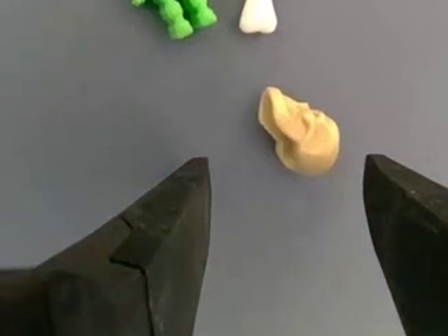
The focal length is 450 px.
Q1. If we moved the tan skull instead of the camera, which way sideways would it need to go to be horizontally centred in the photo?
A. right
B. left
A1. B

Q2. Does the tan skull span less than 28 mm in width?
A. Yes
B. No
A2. A

